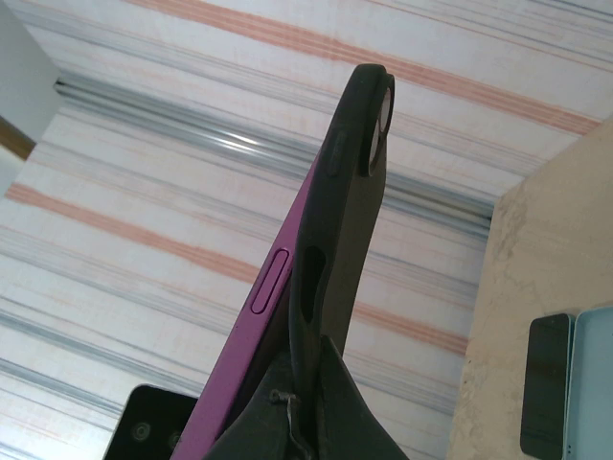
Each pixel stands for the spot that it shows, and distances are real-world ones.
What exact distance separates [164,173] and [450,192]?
582 millimetres

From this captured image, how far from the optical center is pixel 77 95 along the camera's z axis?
2.682ft

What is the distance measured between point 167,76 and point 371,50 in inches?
15.79

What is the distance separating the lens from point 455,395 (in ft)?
2.181

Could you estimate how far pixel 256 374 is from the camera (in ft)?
0.282

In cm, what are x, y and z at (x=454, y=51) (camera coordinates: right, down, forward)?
(17.8, -20.9, 44.4)

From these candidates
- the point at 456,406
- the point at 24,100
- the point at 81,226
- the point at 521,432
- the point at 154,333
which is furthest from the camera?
the point at 24,100

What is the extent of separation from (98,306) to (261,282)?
73.0 centimetres

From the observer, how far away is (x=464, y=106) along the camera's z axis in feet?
1.706

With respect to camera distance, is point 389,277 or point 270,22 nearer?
point 270,22

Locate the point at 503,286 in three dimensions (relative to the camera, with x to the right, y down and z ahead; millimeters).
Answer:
(304, 89, 573)

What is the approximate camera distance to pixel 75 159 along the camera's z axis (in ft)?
2.602

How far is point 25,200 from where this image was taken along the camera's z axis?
2.505ft

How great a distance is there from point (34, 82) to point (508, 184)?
1.945 meters

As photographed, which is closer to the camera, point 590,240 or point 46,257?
point 590,240

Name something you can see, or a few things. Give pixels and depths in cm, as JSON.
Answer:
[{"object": "purple phone", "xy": [273, 287], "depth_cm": 9.1}]

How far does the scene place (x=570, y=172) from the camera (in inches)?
19.47

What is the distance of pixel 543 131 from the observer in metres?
0.510
